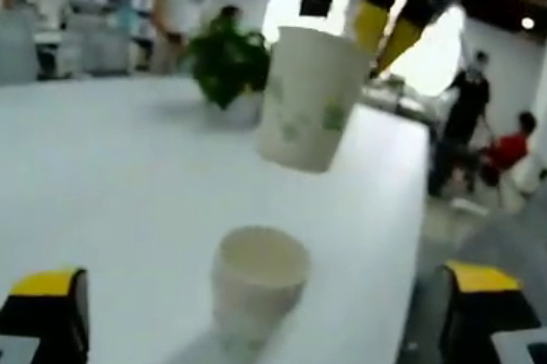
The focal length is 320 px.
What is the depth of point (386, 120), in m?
1.653
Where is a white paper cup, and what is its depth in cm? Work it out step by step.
Location: (320, 67)
Opposite edges: (294, 168), (328, 33)
Span in the image = √((328 − 294)² + (168 − 33)²) = 139 px
True span ≈ 8.2 cm
Depth = focal length × true span / span in the image = 320 × 8.2 / 139 = 18.9 cm
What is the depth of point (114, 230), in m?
0.363
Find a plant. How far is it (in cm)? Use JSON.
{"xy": [230, 58], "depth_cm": 78.9}
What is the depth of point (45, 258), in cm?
27.5
